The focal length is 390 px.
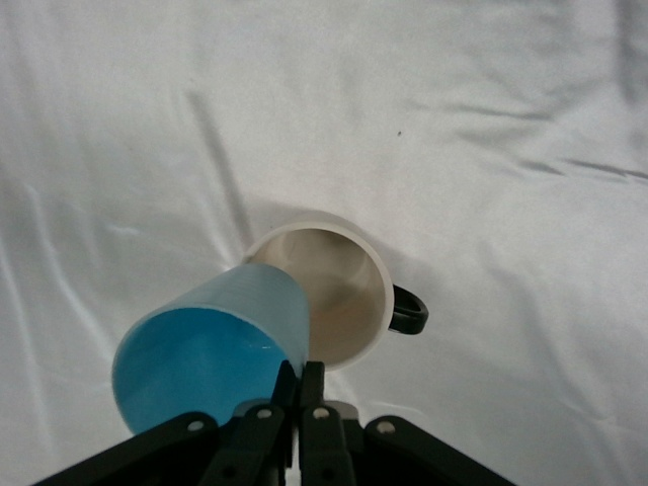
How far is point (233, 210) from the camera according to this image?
30.4 cm

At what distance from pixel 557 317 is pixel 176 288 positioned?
309mm

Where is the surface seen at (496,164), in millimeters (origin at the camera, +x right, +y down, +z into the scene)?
(127, -62, 294)

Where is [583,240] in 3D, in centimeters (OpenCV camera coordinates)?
(20.0, -0.5, 30.3)

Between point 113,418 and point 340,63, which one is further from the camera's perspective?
point 113,418

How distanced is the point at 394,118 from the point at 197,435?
0.249m

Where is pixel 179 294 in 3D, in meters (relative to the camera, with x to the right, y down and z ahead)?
(-0.120, 0.038, 0.318)

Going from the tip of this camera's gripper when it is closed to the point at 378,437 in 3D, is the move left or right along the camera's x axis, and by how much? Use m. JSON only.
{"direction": "right", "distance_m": 0.024}

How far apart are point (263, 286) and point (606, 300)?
11.21 inches

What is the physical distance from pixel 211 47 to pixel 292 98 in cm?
6.9

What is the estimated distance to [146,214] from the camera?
1.004ft

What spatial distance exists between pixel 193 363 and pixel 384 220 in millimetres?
173

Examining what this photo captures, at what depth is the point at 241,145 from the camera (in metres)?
0.295

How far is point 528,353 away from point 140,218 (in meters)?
0.332

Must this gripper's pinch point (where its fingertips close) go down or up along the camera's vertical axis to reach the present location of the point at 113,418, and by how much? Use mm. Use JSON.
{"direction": "down", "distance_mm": 89}

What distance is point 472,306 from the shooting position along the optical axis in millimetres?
315

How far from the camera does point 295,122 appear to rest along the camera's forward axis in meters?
0.291

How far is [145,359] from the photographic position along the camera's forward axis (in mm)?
168

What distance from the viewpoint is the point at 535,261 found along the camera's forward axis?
30.7 cm

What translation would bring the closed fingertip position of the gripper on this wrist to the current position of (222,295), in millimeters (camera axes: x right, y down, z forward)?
(-32, -43, -5)

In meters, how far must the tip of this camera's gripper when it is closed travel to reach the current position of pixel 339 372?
0.172

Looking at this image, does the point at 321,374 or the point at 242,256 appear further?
the point at 242,256

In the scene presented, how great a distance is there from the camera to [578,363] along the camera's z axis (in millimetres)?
322

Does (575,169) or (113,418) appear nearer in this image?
(575,169)

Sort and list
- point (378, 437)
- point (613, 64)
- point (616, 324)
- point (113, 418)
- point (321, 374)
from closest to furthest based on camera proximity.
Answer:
point (378, 437) < point (321, 374) < point (613, 64) < point (616, 324) < point (113, 418)

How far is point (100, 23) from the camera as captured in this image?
28.1cm

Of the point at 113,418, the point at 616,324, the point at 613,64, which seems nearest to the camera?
the point at 613,64
